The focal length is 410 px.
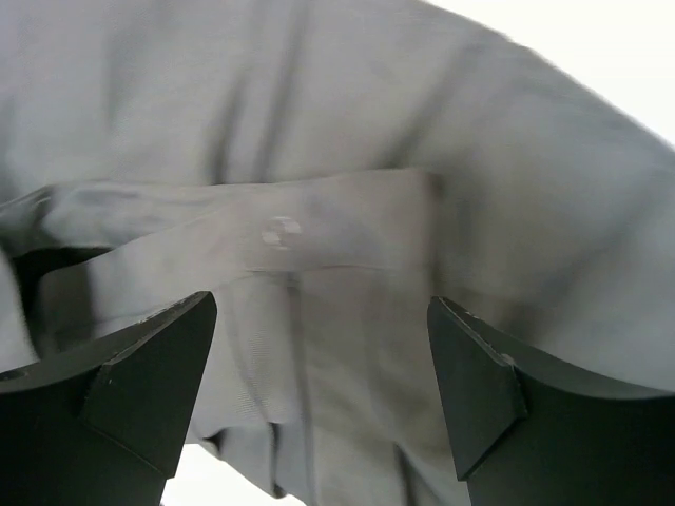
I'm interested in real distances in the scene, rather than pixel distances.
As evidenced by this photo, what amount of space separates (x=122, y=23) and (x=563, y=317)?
26.3 centimetres

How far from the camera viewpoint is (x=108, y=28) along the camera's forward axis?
0.224 metres

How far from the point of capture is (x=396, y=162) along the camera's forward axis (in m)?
0.188

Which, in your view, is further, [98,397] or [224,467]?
[224,467]

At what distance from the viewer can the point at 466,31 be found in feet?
0.520

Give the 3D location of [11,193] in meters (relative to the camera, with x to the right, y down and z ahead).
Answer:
(-0.240, -0.048, 0.299)

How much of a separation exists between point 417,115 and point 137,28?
15.9 centimetres

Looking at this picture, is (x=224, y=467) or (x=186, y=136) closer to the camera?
(x=186, y=136)

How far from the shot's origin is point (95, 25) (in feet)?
0.744

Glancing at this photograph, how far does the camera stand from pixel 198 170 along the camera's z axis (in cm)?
23.3

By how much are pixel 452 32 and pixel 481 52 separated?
0.014m

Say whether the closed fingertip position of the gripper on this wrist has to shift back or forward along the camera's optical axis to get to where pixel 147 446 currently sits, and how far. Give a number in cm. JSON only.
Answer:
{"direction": "back", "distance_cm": 5.0}

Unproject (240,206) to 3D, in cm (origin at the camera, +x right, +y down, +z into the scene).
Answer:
(-5.2, -2.9, 22.2)

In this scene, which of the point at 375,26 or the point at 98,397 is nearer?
the point at 98,397

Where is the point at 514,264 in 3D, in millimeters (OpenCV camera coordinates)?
(74, 2, 173)

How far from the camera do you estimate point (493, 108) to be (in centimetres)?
16.1

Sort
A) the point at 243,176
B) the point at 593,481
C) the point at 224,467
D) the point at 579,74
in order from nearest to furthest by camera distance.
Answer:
1. the point at 593,481
2. the point at 579,74
3. the point at 243,176
4. the point at 224,467

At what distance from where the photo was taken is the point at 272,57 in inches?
7.77

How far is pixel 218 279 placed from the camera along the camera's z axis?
24.5cm

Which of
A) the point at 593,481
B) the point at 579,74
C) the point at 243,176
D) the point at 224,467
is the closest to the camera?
the point at 593,481

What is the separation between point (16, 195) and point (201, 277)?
0.170 m

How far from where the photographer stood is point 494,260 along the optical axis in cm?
17.3

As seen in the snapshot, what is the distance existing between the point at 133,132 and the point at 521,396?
248mm

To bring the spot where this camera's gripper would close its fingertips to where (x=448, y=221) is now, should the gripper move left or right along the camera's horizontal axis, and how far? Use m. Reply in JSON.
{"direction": "right", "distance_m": 0.054}

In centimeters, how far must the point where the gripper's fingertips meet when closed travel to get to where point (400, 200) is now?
6.1

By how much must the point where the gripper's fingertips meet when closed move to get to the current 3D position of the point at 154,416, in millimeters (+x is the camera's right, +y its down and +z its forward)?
(-40, 23, -46)

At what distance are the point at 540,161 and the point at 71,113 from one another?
0.878 feet
